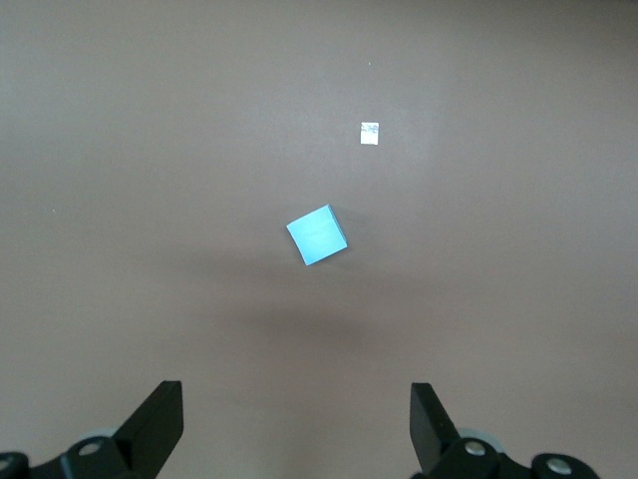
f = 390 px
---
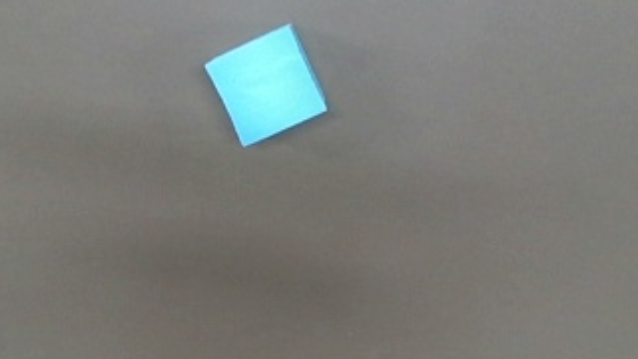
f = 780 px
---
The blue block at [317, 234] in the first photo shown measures 6 cm across.
